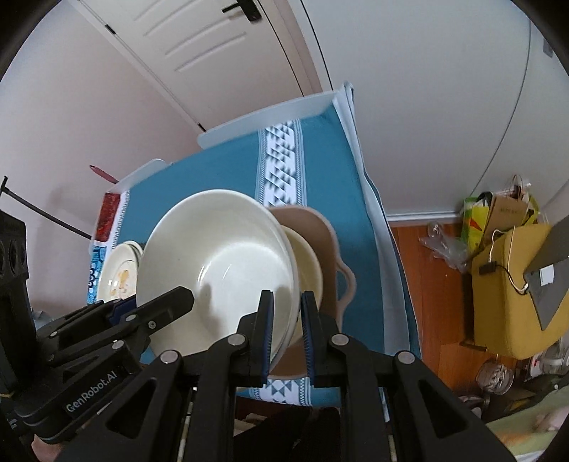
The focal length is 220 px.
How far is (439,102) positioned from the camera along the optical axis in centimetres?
28.3

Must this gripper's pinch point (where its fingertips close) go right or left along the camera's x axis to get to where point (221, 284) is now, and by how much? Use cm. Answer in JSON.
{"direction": "left", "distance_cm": 4.5}

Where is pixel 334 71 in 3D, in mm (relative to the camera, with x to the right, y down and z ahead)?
(90, -302, 287)

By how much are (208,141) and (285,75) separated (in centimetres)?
85.7

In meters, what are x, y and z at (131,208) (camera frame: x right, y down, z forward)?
(-0.328, -0.078, 0.384)

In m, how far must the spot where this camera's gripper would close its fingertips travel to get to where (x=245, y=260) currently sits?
0.040

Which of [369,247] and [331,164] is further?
[331,164]

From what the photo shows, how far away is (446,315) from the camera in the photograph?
2.055 feet

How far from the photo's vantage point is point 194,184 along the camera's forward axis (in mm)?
316

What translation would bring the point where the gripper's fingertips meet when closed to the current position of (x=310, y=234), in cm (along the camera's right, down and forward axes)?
(1.8, -4.4, 2.7)

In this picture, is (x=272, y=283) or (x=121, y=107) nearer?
(x=272, y=283)

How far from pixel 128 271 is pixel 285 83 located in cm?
108.6

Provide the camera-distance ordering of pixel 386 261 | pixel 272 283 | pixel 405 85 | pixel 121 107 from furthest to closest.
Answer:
pixel 121 107
pixel 405 85
pixel 386 261
pixel 272 283

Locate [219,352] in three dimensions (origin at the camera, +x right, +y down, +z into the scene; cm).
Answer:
(-2.3, 3.8, 6.9)

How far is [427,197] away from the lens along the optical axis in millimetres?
625

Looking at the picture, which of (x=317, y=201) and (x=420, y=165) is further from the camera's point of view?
(x=420, y=165)

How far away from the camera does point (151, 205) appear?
0.350m

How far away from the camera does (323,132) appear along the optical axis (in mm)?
249

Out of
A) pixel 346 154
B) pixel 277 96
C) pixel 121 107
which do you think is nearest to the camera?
pixel 346 154

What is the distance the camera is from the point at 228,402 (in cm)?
5.0

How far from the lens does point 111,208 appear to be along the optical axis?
1.371 ft

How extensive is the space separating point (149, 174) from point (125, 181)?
0.085 metres

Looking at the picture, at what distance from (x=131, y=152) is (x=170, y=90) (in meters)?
0.448

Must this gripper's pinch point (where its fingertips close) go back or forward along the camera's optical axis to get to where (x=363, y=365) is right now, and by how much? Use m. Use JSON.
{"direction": "back", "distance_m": 0.069}

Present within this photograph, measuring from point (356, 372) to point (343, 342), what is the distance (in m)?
0.015

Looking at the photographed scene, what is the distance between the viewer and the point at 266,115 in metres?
0.274

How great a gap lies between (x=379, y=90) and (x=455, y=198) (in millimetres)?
516
